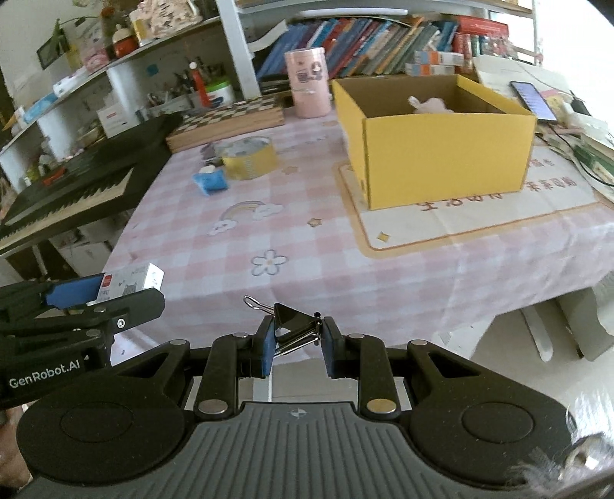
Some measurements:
<question>Report the depth value at the black binder clip near (294, 326).</question>
<answer>0.131 metres</answer>
<question>Is the counter near (238, 238) at less than 0.9 metres from the camera?</question>
<answer>yes</answer>
<question>Estimate how far from the lens the pale mat near (480, 219) is.</question>
<answer>0.293 metres</answer>
<question>Distance from the pale mat near (480, 219) to the counter near (238, 238)?</question>
<answer>0.299 metres</answer>
<question>between the point at (120, 108) and the open yellow box near (441, 154) which is further from camera</question>
<answer>the point at (120, 108)</answer>
<question>Does the point at (152, 293) or the point at (106, 242) sit farther from the camera?</question>
<answer>the point at (106, 242)</answer>
<question>Would the point at (515, 94) be more than 0.27 metres from the camera in this shot?</question>
<answer>yes</answer>
